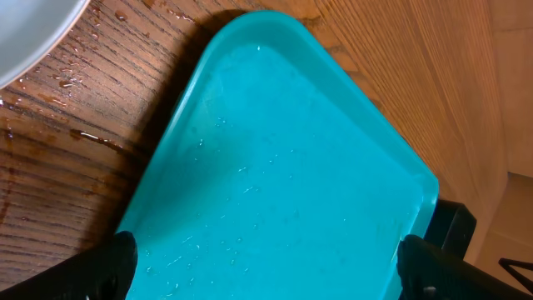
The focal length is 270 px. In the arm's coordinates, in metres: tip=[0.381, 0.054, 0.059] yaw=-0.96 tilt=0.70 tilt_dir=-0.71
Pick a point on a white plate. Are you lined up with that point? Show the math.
White plate: at (37, 21)
Spot straight below the gripper: (187, 185)
Gap right in the image ≈ -0.050 m
Gap up in the image ≈ 0.074 m
Image right, in the arm's axes = (cos(yaw), sin(yaw)) = (cos(-0.96), sin(-0.96)) = (0.574, -0.819)
Image up, in the arm's axes = (-sin(yaw), cos(yaw)) = (0.819, 0.574)
Move = gap right × image right + gap up × image up = -0.050 × (0.574, -0.819) + 0.074 × (0.819, 0.574) = (0.032, 0.083) m
New position = tip + move = (0.381, 0.054) + (0.032, 0.083) = (0.413, 0.137) m
Distance to move = √(0.032² + 0.083²) = 0.089 m
Lined up (within 0.02 m)? 0.089 ≥ 0.02, so no
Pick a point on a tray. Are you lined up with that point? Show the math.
Tray: at (287, 188)
Spot straight below the gripper: (187, 185)
Gap right in the image ≈ 0.074 m
Gap up in the image ≈ -0.023 m
Image right, in the arm's axes = (cos(yaw), sin(yaw)) = (cos(-0.96), sin(-0.96)) = (0.574, -0.819)
Image up, in the arm's axes = (-sin(yaw), cos(yaw)) = (0.819, 0.574)
Move = gap right × image right + gap up × image up = 0.074 × (0.574, -0.819) + (-0.023) × (0.819, 0.574) = (0.024, -0.074) m
New position = tip + move = (0.381, 0.054) + (0.024, -0.074) = (0.405, -0.020) m
Distance to move = √(0.024² + (-0.074)²) = 0.078 m
Lined up (within 0.02 m)? 0.078 ≥ 0.02, so no
